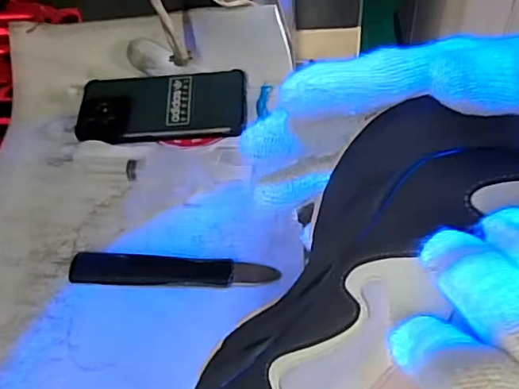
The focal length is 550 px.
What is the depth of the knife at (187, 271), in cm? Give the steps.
Opposite edges: (70, 266), (281, 277)
Actual size across the line of sight ≈ 17.2 cm
Size in pixels = √((281 − 70)² + (277 − 266)²) = 211 px
Distance from the camera = focal length × actual size / size in pixels = 550 × 17.2 / 211 = 44.8 cm
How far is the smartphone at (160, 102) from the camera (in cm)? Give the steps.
Opposite edges: (77, 115), (247, 103)
Actual size across the line of sight ≈ 17.0 cm
Size in pixels = √((247 − 77)² + (115 − 103)²) = 170 px
Distance from the camera = focal length × actual size / size in pixels = 550 × 17.0 / 170 = 55.0 cm
